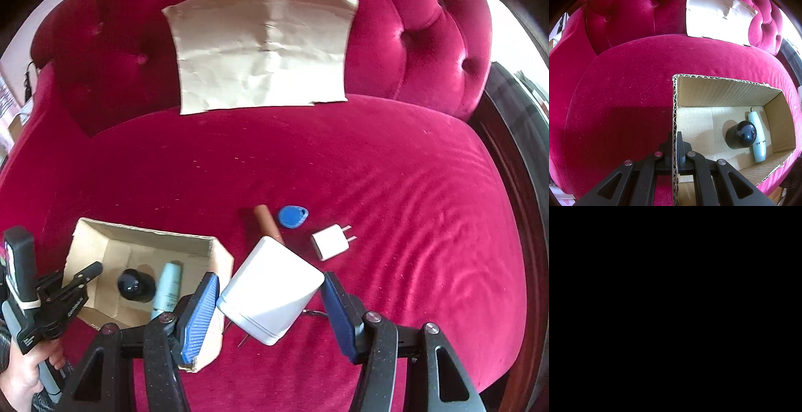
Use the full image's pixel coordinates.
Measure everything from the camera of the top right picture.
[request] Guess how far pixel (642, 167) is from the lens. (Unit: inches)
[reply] 2.4 in
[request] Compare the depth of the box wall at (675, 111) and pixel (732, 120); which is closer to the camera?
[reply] the box wall at (675, 111)
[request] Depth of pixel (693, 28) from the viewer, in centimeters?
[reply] 23.9 cm
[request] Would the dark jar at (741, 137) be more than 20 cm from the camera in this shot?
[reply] no
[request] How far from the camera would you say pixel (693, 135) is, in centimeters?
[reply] 13.1 cm
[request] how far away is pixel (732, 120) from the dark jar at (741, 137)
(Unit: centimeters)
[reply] 4.8 cm
